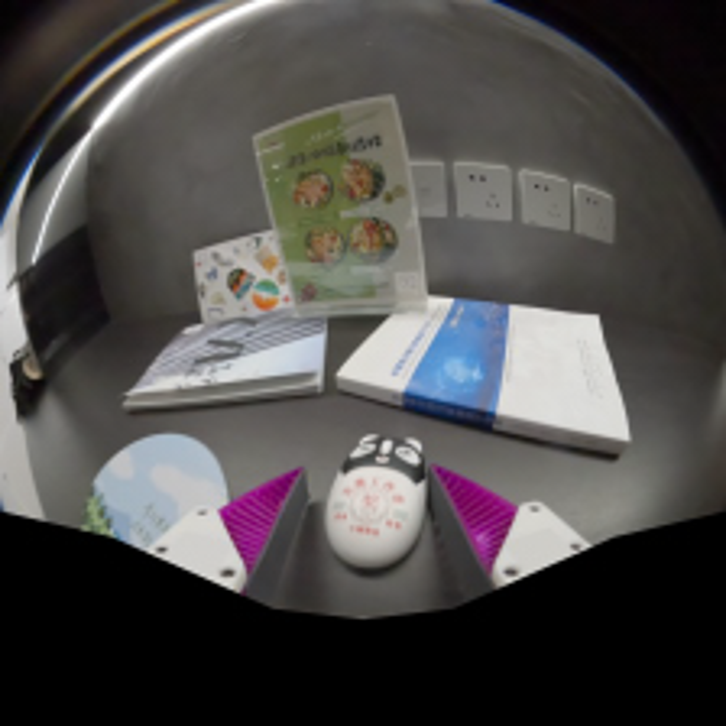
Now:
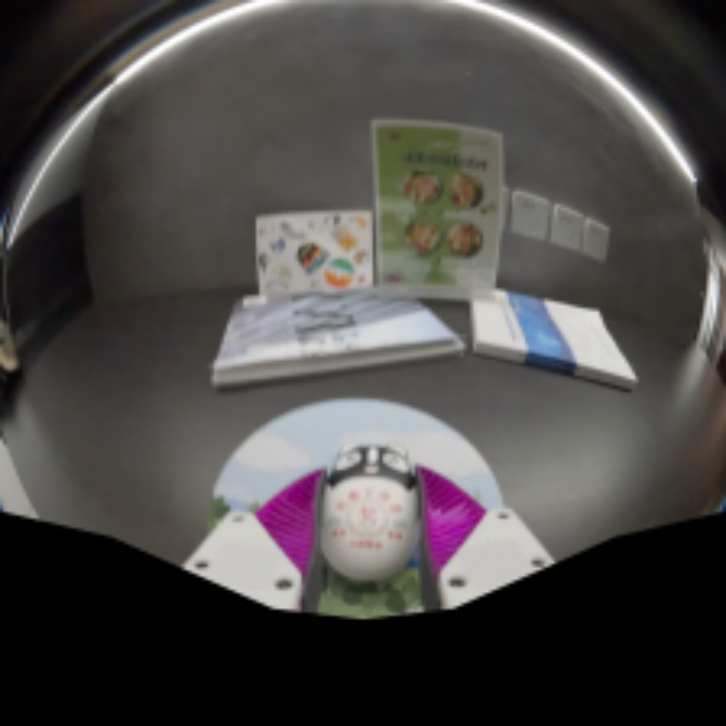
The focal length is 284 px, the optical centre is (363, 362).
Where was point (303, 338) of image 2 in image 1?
[190, 370]
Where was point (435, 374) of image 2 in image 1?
[272, 415]
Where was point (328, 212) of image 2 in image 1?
[250, 235]
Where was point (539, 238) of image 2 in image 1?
[504, 219]
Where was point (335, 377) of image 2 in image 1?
[193, 409]
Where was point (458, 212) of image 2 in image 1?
[357, 207]
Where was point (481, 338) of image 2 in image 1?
[345, 371]
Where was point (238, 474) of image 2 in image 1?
[106, 473]
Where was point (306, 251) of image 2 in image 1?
[234, 277]
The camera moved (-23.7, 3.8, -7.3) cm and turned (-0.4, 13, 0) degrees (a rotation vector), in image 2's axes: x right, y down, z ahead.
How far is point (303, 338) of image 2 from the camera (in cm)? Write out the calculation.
In image 1: (190, 370)
Lens distortion: too large to triangulate
Depth by eye ≈ 35.5 cm
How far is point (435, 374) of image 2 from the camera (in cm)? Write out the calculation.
In image 1: (272, 415)
Lens distortion: small
Without the rotation = (272, 415) rotated by (0.4, -13, 0) degrees = (194, 419)
Disparity in x = 194 − 435 = -241 px
Pixels from centre = 194 − 363 = -169 px
Depth = (focal length × move right − pixels from centre × move ahead) / disparity = (284 × (-23.7) − (-169) × (-7.3)) / (-241) = (-6730.8 − 1233.7) / (-241) = -7964.5 / (-241) = 33.0 cm
